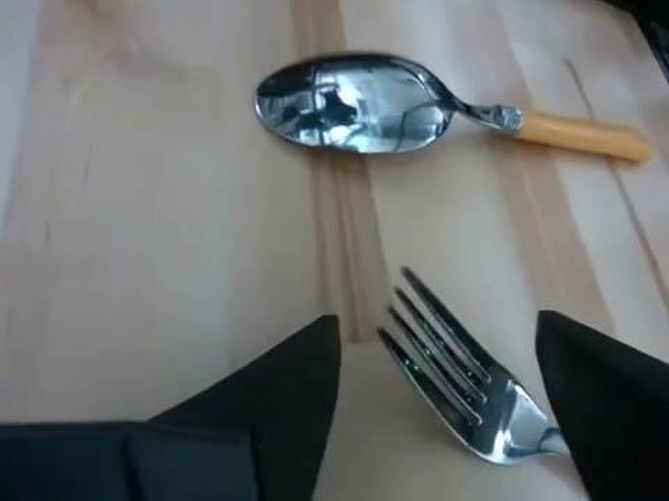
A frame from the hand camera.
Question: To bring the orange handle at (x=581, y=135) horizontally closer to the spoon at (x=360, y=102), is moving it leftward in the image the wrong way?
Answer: no

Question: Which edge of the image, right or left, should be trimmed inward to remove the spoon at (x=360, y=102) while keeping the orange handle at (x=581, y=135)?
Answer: left

